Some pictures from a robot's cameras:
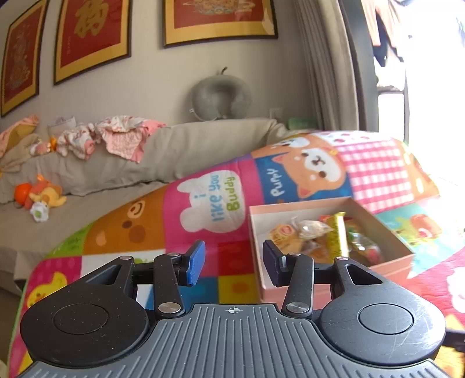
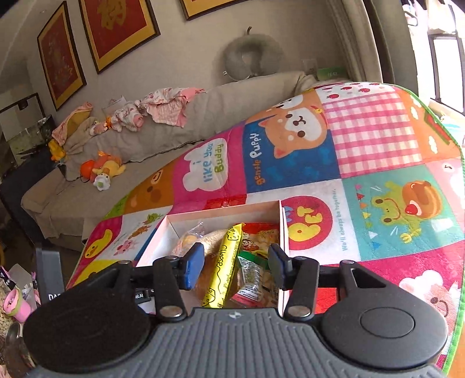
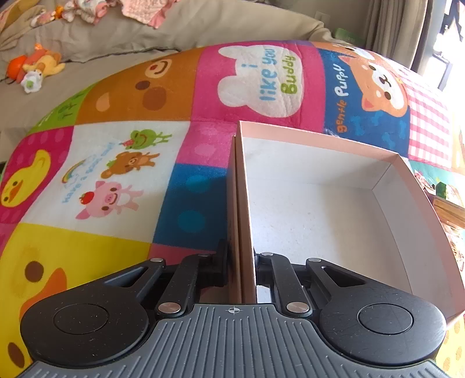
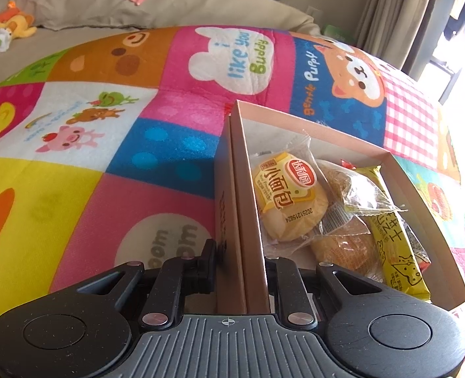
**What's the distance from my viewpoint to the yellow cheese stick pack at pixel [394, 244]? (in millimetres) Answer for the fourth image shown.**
~141 mm.

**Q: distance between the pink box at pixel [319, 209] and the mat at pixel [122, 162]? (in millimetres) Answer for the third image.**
~221 mm.

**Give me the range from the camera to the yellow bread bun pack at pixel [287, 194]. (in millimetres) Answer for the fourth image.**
~156 mm.

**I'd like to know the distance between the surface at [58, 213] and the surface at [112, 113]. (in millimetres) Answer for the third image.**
~171 mm.

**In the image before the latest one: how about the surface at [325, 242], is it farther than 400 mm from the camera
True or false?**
False.

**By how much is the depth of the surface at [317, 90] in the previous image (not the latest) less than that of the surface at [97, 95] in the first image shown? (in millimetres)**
832 mm.

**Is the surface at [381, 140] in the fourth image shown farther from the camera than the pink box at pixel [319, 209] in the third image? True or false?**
True.

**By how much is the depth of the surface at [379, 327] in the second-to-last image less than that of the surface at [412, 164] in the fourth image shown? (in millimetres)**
362 mm.

